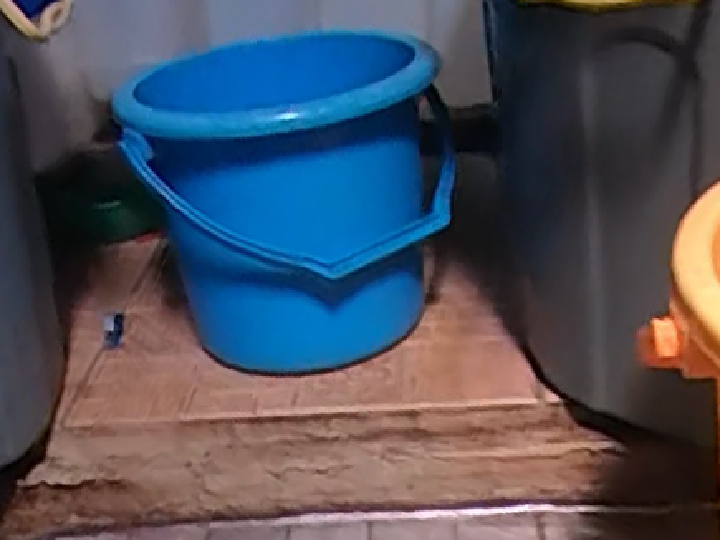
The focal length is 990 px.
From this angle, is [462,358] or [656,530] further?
[462,358]

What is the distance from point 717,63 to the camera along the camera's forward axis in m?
0.548

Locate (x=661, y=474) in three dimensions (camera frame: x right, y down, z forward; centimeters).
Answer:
(22.7, 15.4, 75.7)

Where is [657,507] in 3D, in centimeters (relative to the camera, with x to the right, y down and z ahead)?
(22.5, 18.0, 76.0)

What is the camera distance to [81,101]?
3.649ft

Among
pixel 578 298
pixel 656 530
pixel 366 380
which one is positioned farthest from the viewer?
pixel 578 298

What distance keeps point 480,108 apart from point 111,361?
450 millimetres

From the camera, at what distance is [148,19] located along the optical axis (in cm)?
104.5

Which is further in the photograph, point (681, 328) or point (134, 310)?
point (134, 310)

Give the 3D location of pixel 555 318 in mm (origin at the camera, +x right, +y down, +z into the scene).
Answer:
(205, 51, 1051)

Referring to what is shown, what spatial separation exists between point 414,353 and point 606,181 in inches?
8.55

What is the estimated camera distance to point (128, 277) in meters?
1.063

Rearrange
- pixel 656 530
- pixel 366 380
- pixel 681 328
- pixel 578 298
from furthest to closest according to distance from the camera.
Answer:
pixel 578 298
pixel 366 380
pixel 656 530
pixel 681 328

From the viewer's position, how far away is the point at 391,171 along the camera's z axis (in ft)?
2.809

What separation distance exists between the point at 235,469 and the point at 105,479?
112 mm

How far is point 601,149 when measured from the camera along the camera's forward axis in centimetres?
77.7

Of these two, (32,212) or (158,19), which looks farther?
(158,19)

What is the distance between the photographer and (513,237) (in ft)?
3.423

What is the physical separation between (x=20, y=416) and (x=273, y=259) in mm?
237

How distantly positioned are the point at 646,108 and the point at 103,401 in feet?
1.740

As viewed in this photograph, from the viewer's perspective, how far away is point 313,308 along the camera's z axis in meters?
0.852

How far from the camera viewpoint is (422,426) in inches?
31.46

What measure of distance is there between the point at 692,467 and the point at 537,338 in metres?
0.356
